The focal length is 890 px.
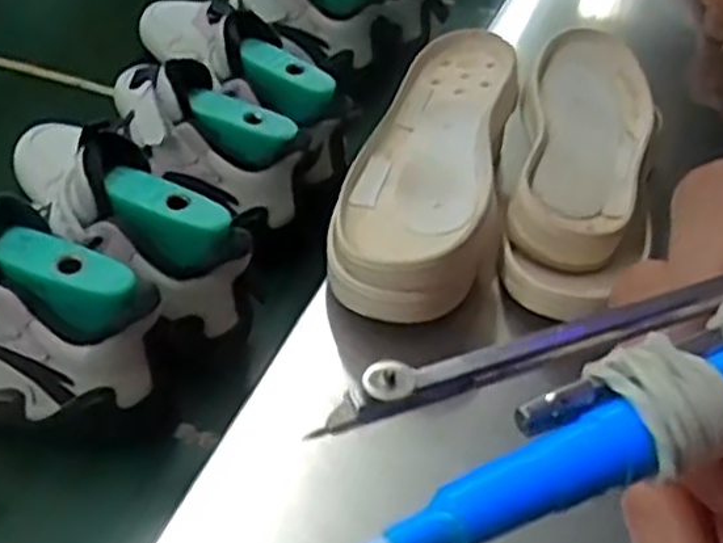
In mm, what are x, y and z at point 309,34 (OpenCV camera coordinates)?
(-44, -199, 741)

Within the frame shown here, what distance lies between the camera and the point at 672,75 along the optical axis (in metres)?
0.870

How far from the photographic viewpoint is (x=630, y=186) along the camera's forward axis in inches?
22.69

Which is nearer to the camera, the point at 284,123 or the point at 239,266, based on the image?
the point at 239,266

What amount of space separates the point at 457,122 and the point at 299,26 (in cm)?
20.0

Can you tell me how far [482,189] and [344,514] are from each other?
220mm

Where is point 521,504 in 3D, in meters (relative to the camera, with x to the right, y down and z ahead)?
(0.018, 0.026, 0.102)

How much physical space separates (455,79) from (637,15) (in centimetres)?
56.9

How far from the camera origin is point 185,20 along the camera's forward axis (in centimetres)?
76.3

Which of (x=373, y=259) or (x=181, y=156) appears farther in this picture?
(x=181, y=156)

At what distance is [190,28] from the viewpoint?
763mm

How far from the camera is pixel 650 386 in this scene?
0.358ft

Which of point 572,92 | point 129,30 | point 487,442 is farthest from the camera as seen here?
point 129,30

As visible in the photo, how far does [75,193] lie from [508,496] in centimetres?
43.0

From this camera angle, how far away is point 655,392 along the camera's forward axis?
0.355 feet

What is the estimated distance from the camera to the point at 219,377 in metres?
0.527

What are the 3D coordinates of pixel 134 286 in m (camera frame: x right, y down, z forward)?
(-0.113, 0.008, 0.439)

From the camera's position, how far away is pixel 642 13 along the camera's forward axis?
1.095m

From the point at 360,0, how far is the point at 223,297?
0.342 meters

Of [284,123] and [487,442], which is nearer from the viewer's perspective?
[487,442]

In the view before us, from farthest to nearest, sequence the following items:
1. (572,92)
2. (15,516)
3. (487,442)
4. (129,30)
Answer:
1. (129,30)
2. (572,92)
3. (487,442)
4. (15,516)

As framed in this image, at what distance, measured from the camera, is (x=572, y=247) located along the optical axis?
53.6 cm

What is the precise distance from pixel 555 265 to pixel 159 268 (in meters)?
0.238
